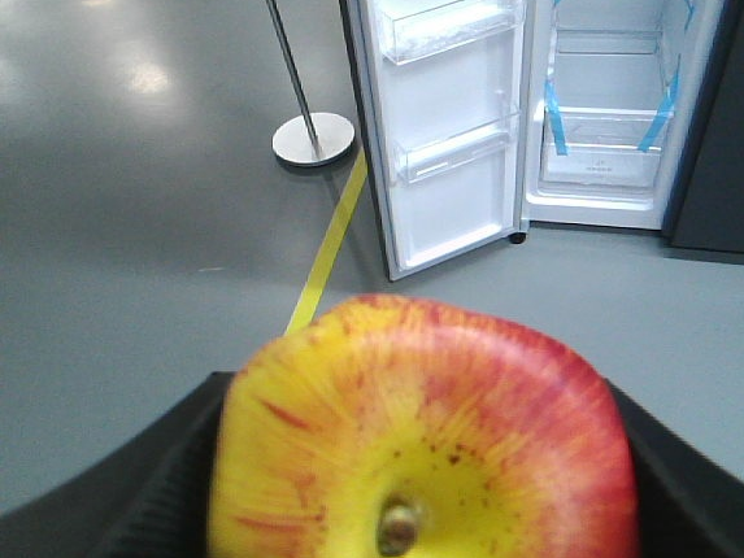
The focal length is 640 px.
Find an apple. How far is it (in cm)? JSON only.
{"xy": [416, 444], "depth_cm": 8.9}
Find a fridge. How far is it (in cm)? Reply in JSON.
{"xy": [525, 96], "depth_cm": 138.0}
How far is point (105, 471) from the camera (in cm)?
8.5
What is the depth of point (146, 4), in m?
3.047
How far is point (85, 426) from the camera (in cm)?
146.1
